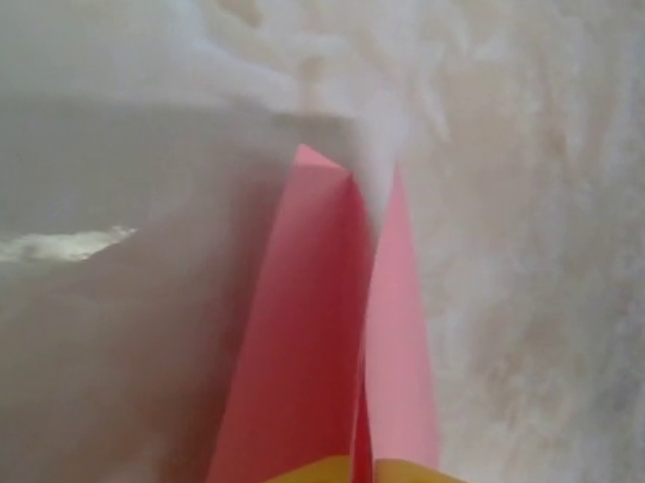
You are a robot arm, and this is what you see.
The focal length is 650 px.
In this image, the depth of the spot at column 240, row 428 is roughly 11.9 centimetres.
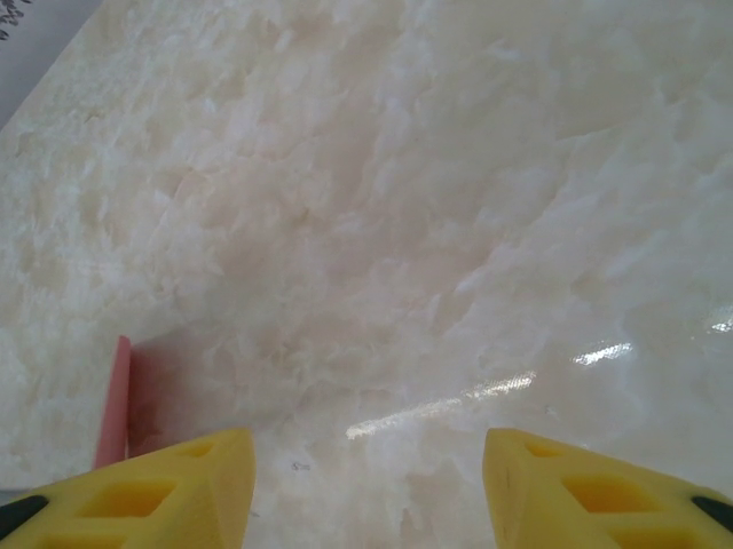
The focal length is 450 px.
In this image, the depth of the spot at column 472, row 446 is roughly 21.3 centimetres.
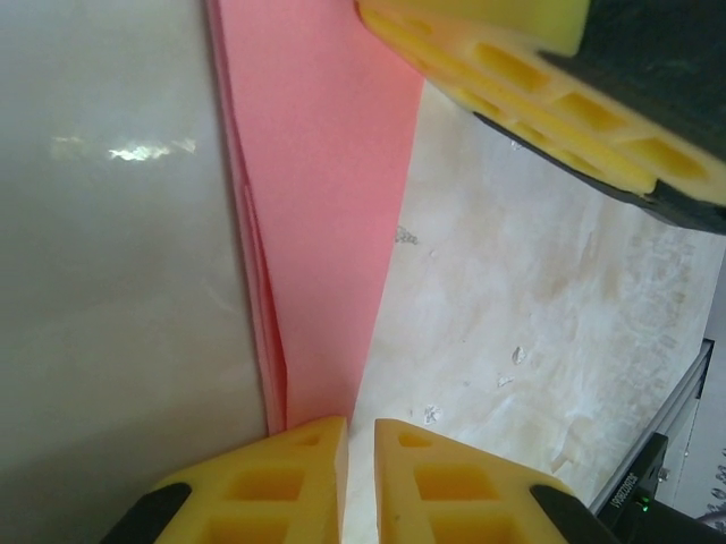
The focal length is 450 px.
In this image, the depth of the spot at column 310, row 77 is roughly 7.0 centimetres.
